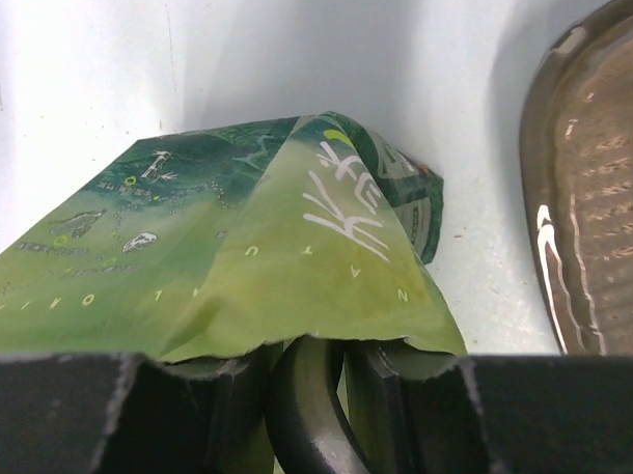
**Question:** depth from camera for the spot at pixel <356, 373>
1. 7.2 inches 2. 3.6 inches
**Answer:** 2

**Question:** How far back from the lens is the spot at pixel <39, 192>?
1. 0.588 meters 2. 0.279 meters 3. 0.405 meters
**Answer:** 3

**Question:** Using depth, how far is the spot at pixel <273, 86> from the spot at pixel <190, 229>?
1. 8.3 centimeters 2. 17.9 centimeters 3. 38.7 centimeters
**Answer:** 2

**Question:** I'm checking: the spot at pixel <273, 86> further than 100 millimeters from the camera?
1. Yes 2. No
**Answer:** 1

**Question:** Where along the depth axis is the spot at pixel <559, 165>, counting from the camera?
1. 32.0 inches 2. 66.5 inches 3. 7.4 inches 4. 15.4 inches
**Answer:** 3

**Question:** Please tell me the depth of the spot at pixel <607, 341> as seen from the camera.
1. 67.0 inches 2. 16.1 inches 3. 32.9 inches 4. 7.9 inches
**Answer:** 4

